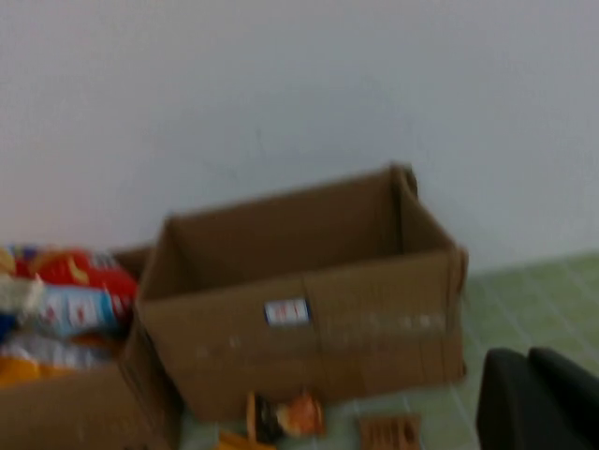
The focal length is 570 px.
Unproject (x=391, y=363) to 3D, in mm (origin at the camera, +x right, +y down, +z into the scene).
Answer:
(90, 121, 545)

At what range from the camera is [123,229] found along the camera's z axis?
664mm

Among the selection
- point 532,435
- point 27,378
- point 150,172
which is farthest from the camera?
point 150,172

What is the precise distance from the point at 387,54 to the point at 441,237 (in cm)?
21.5

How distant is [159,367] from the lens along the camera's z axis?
55.6cm

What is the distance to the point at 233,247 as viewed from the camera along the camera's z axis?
64.2 centimetres

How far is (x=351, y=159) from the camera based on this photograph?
0.65 metres

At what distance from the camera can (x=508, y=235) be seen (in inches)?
28.50

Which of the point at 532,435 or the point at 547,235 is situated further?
the point at 547,235

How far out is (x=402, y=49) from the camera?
587 mm

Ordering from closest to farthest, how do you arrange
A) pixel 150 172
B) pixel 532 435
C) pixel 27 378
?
pixel 532 435, pixel 27 378, pixel 150 172

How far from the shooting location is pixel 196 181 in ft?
2.10

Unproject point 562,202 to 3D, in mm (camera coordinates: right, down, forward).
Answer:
(327, -43, 705)

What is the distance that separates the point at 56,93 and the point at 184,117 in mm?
127

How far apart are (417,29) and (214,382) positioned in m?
0.40

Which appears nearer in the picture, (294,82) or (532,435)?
(532,435)

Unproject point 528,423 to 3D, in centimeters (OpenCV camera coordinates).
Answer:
(3.5, 2.8, 8.7)

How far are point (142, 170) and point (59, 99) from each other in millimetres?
107

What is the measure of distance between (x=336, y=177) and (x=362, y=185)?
0.05m

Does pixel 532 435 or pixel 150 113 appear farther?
pixel 150 113

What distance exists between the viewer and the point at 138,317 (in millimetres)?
516

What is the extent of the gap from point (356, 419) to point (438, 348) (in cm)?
11.2

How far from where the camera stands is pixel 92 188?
63.3 centimetres
